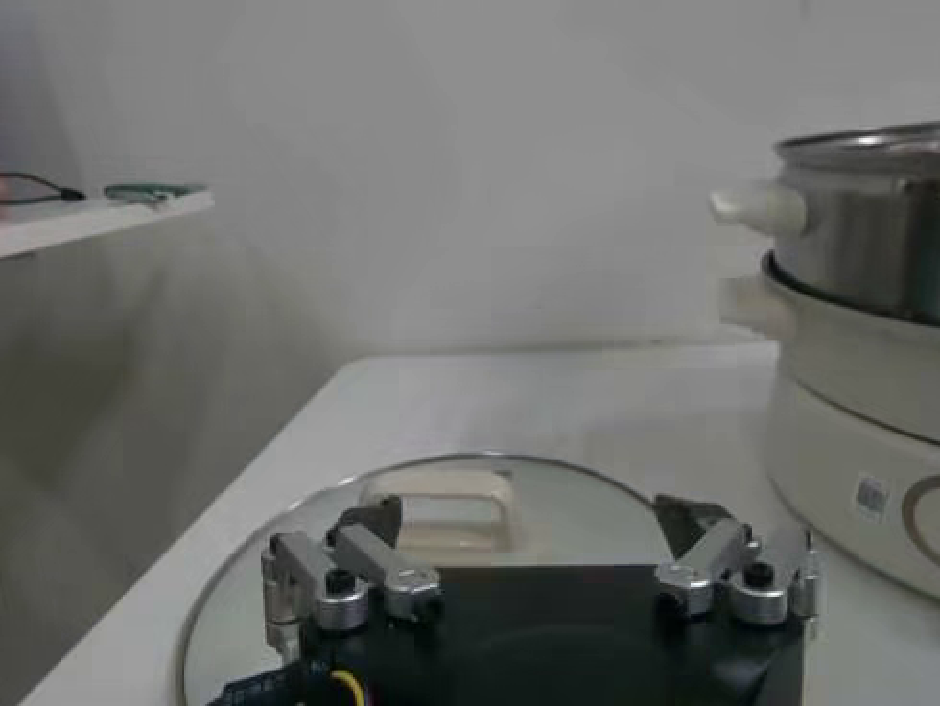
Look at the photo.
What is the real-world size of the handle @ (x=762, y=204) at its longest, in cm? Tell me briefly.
5.3 centimeters.
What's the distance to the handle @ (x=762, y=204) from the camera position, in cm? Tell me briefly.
34.1 centimeters, roughly.
